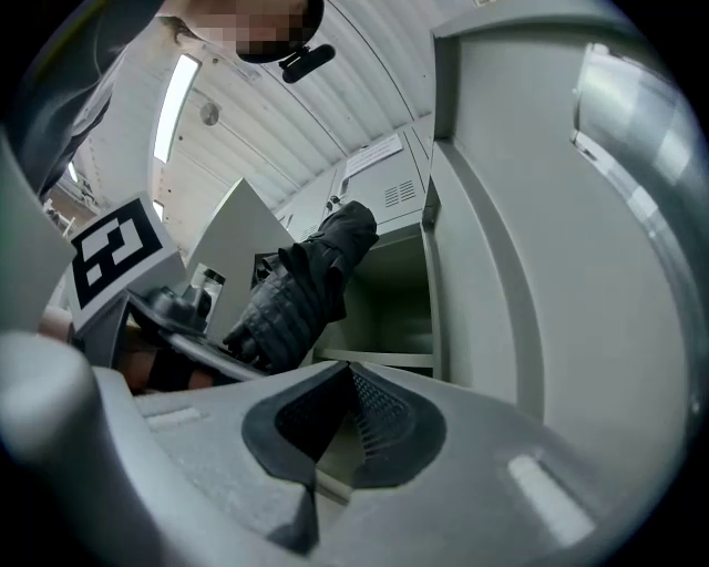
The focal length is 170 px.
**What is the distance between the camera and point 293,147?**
Approximately 1383 mm.

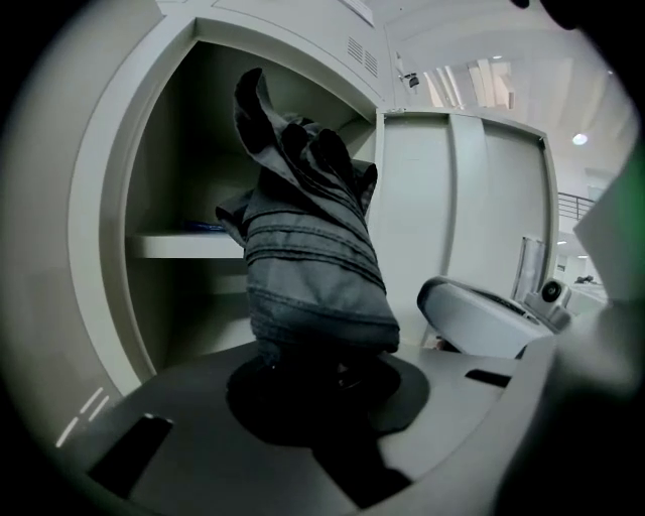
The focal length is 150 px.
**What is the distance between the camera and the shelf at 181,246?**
Approximately 109 mm.

